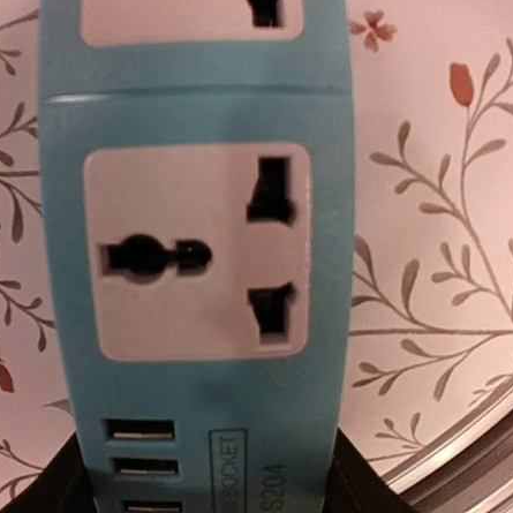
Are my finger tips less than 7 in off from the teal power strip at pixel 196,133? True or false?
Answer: true
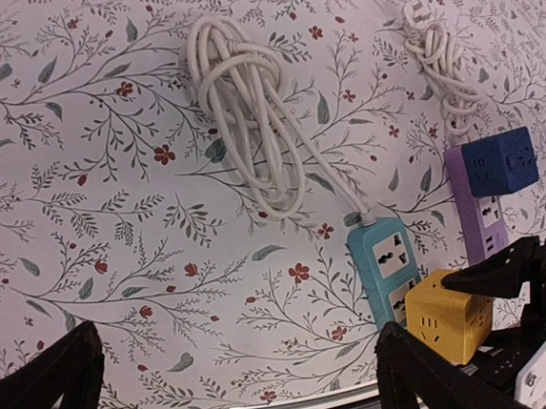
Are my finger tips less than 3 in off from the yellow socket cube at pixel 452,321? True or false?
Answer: false
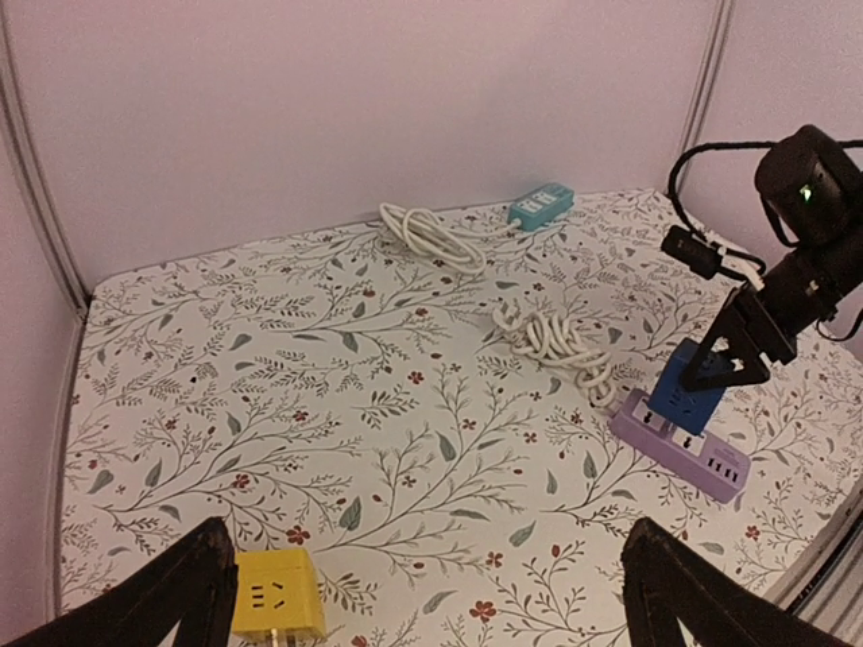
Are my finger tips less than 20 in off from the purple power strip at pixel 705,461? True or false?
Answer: true
